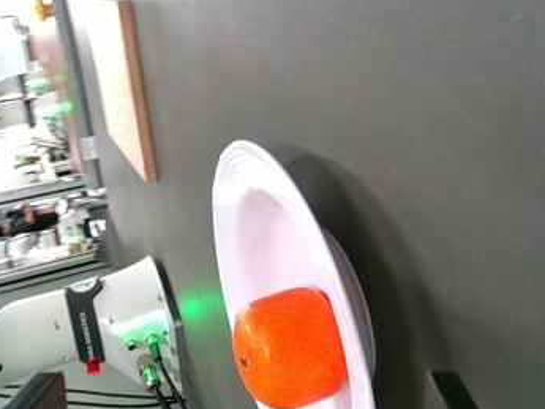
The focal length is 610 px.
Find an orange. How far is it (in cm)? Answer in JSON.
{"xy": [286, 340], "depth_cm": 32.4}
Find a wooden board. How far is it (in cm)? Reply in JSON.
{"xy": [109, 24], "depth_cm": 80.9}
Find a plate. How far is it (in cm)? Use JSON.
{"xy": [272, 243], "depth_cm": 40.3}
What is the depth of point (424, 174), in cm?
24.8
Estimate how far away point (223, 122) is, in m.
0.483
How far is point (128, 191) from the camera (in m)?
1.067
